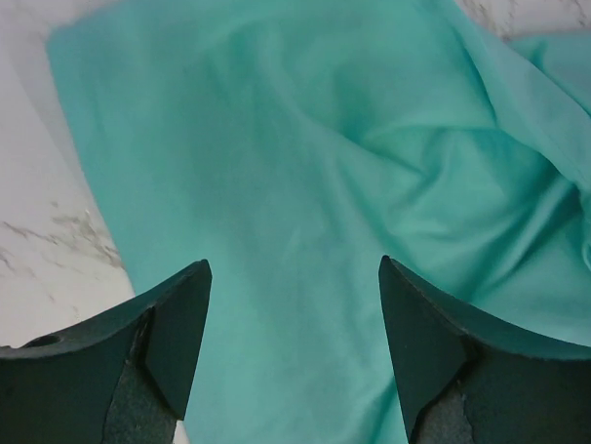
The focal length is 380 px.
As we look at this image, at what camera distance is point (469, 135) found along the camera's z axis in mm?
255

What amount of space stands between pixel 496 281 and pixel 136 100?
26.2 centimetres

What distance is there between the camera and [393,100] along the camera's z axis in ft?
0.794

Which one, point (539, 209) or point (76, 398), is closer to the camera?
point (76, 398)

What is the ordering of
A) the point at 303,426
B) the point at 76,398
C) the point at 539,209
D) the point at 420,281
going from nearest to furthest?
the point at 76,398 → the point at 420,281 → the point at 539,209 → the point at 303,426

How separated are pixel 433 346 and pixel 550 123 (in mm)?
221

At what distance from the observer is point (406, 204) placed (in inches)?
10.31

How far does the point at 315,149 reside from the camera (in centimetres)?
24.3

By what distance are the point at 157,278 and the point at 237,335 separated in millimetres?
68

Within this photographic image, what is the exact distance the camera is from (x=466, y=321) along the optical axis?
8.6 cm

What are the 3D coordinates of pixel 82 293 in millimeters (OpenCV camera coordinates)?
(-137, 46, 245)

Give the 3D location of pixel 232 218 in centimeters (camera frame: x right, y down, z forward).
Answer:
(-4.0, -0.3, 24.7)

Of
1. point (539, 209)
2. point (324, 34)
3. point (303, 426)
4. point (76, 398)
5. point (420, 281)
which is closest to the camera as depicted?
point (76, 398)

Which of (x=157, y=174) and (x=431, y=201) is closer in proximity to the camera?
(x=157, y=174)

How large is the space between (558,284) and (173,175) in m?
0.265

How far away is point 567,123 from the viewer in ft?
0.799

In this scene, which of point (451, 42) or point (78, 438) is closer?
point (78, 438)

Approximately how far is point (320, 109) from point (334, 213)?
6.7 centimetres

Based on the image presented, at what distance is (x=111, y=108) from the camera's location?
22.0cm

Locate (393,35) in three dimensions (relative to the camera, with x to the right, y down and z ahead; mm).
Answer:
(60, -114, 232)

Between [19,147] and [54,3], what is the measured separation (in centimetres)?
8.1

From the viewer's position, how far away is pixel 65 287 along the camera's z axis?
0.242 m

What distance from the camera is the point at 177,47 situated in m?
0.217
